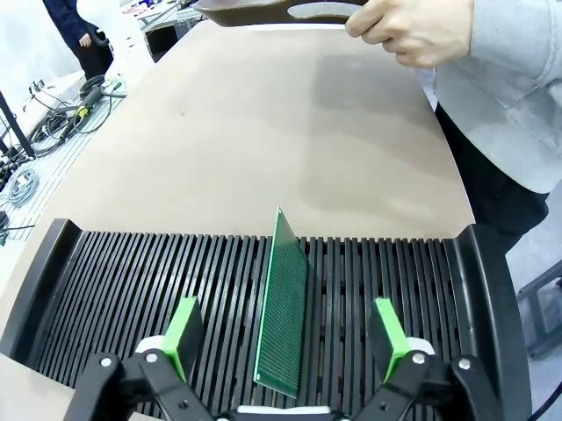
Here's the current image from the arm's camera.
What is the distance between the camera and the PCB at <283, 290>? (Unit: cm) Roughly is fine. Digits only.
20
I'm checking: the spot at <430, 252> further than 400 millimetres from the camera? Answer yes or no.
No
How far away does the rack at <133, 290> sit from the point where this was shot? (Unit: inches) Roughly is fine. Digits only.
11
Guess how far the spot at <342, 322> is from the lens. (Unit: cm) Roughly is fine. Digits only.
24
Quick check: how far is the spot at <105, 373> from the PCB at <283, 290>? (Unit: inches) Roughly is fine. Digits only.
5
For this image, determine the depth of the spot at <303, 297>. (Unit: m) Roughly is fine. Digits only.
0.25
